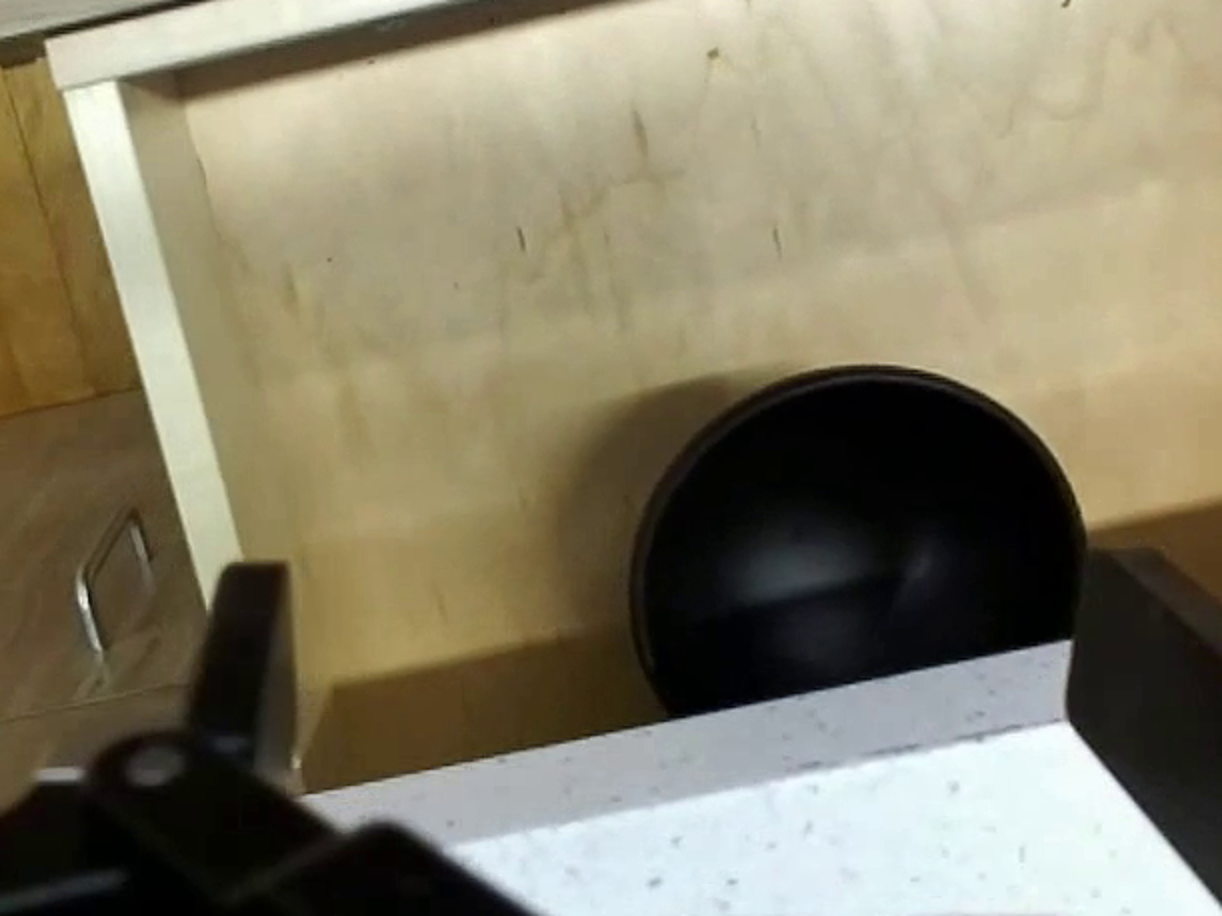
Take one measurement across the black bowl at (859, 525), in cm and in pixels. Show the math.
True size ~ 11.5 cm
Opposite edges: (631, 567), (1067, 481)
Apparent size = sqrt((1067 - 631)**2 + (567 - 481)**2) = 444 px
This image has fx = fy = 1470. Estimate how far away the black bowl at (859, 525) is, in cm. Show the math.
Depth = focal length * true size / apparent size = 1470 * 11.5 / 444 = 38.1 cm
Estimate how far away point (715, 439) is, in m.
0.381
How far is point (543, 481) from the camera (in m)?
0.442
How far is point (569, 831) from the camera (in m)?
0.308
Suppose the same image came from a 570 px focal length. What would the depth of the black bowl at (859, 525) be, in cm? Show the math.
Depth = focal length * true size / apparent size = 570 * 11.5 / 444 = 14.8 cm
